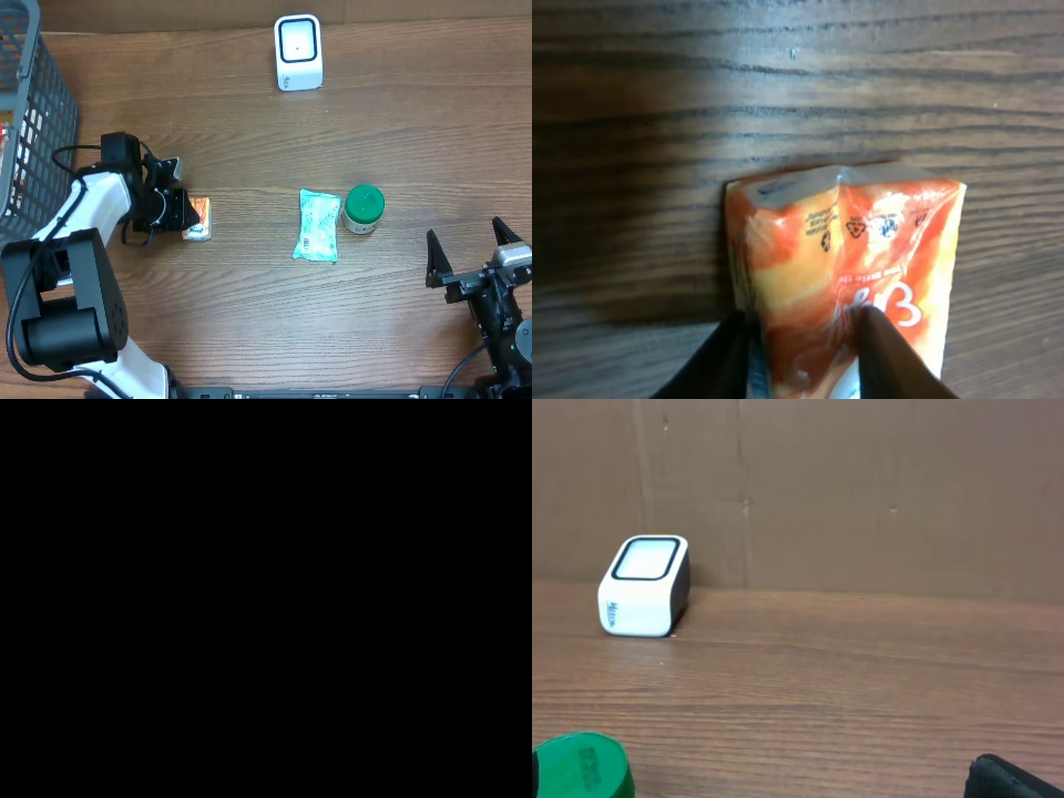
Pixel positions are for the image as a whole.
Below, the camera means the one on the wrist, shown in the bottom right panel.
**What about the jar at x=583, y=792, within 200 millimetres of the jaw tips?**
yes

